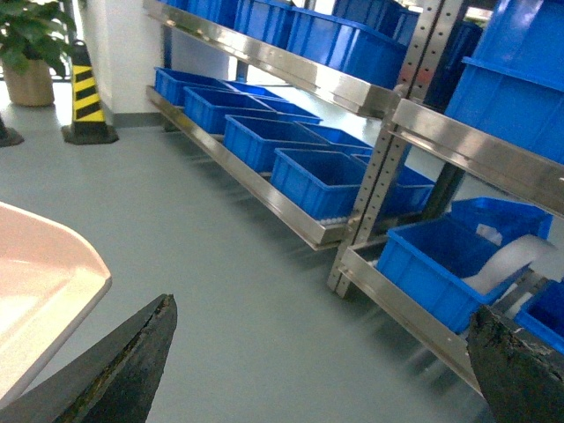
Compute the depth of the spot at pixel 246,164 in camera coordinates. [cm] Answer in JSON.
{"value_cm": 176.6}
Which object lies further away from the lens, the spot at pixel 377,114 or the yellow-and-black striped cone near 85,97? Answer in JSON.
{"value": "yellow-and-black striped cone near 85,97"}
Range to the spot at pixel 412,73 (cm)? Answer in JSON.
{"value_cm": 111.6}
